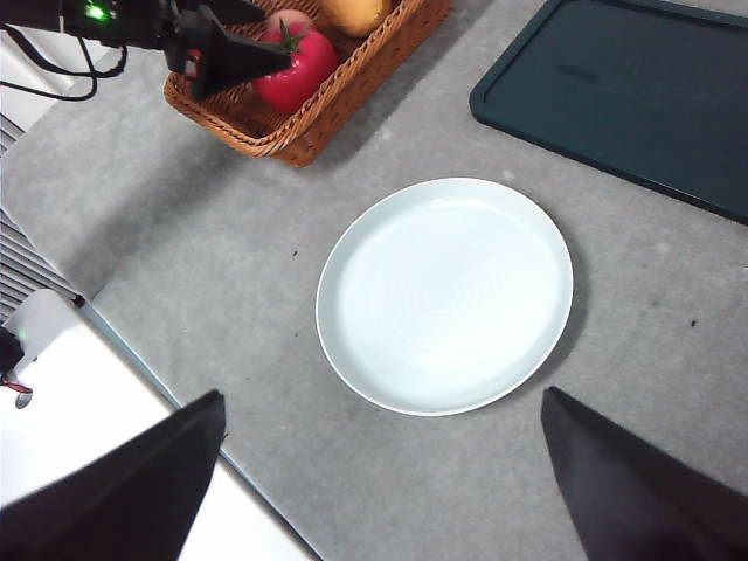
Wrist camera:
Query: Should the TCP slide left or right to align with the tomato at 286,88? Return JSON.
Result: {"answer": "left"}
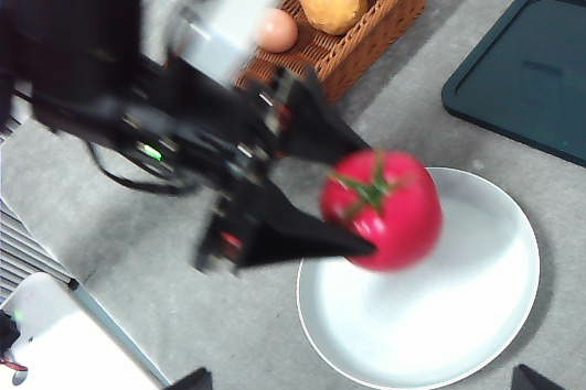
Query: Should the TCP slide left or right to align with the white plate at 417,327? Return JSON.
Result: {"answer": "right"}
